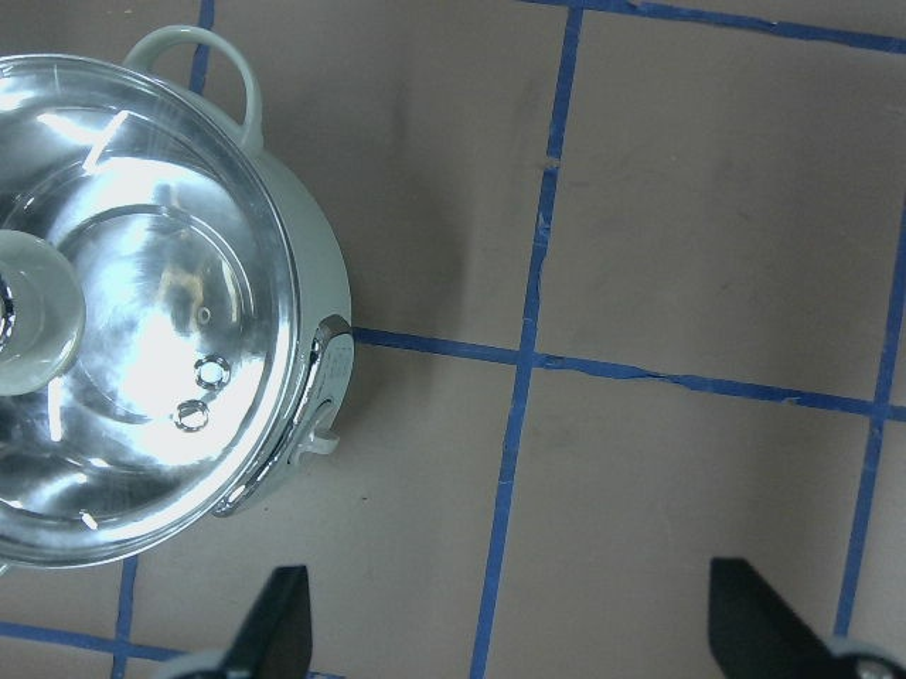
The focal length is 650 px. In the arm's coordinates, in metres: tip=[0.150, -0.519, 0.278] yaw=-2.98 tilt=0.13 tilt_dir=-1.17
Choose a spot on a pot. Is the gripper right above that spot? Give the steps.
Pot: at (174, 272)
Going straight down, the gripper lands at: (489, 438)
Offset right in the picture ≈ -0.191 m
Offset up in the picture ≈ 0.109 m
Picture right, in the arm's axes = (cos(yaw), sin(yaw)) = (cos(-2.98), sin(-2.98)) = (-0.987, -0.161)
Picture up, in the arm's axes = (-sin(yaw), cos(yaw)) = (0.161, -0.987)
Move = offset right · picture right + offset up · picture up = -0.191 · (-0.987, -0.161) + 0.109 · (0.161, -0.987) = (0.206, -0.077) m
Target = tip + move = (0.150, -0.519) + (0.206, -0.077) = (0.356, -0.596) m
Distance to move = √(0.206² + (-0.077)²) = 0.220 m
Lined up (within 0.02 m)? 0.220 ≥ 0.02, so no
